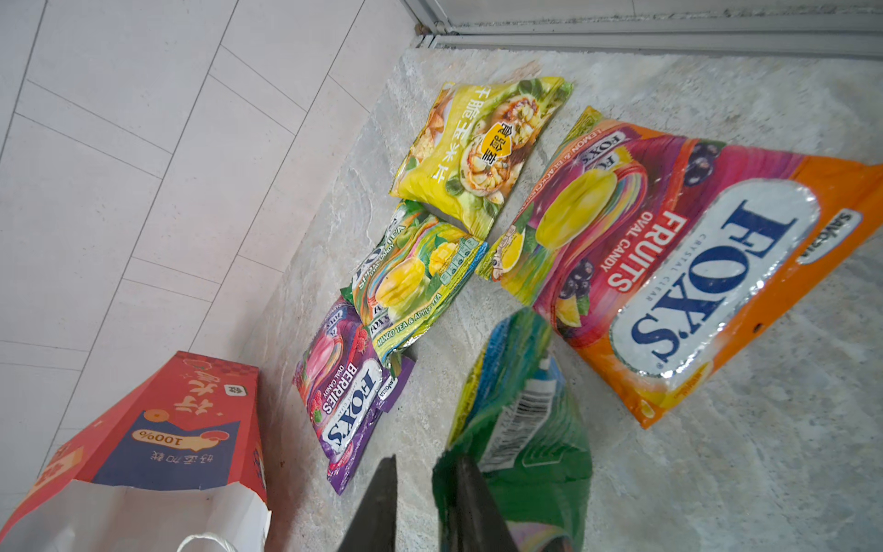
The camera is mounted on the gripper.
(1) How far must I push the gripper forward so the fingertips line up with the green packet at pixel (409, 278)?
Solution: It's 18.2 cm.
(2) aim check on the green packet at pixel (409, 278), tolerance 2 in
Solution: yes
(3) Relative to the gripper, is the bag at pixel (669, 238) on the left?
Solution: no
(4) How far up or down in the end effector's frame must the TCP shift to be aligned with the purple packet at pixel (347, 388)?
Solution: You'd move 12.5 cm down.
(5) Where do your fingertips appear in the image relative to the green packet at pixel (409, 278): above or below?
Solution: The fingertips appear below the green packet at pixel (409, 278) in the image.
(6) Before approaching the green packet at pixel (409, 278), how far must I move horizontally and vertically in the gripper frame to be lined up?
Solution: Move the gripper 1.9 cm to the left and 2.3 cm down.
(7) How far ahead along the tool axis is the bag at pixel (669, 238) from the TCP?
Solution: Looks like 9.1 cm.
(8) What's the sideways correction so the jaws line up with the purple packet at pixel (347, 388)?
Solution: 8.1 cm to the left, approximately.
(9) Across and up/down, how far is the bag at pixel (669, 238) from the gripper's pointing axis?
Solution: To line the gripper up with the bag at pixel (669, 238) in its own frame, it should move 12.2 cm to the right and 4.0 cm up.
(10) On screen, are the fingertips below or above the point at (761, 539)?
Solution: The fingertips appear above the point at (761, 539) in the photo.
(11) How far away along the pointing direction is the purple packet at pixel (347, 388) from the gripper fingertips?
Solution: It's 16.7 cm.
